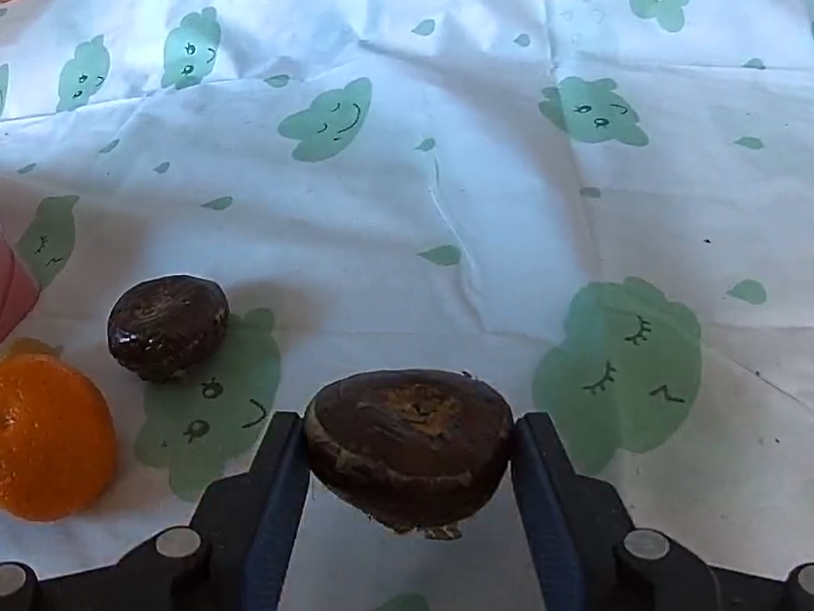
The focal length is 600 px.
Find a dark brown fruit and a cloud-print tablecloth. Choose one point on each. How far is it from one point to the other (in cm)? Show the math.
Dark brown fruit: pixel (407, 449), depth: about 10.5 cm
Cloud-print tablecloth: pixel (498, 189), depth: about 21.3 cm
Gap across the image: about 7.0 cm
Depth gap = 21.3 - 10.5 = 10.8 cm
Straight-line distance = sqrt(gap across the image^2 + depth gap^2) = sqrt(7.0^2 + 10.8^2) = 12.9 cm
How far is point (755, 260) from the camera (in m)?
0.18
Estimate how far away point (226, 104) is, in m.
0.31
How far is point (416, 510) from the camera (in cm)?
10.1
